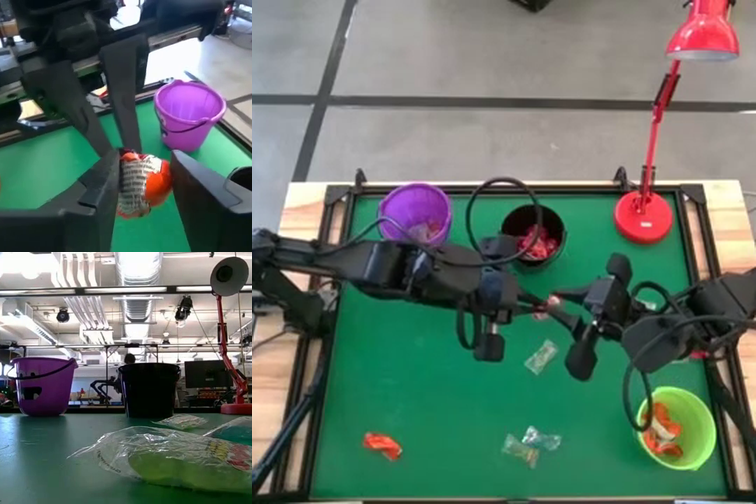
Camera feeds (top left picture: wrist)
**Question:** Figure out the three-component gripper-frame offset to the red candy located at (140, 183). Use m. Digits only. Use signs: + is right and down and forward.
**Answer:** (-0.006, +0.005, -0.010)

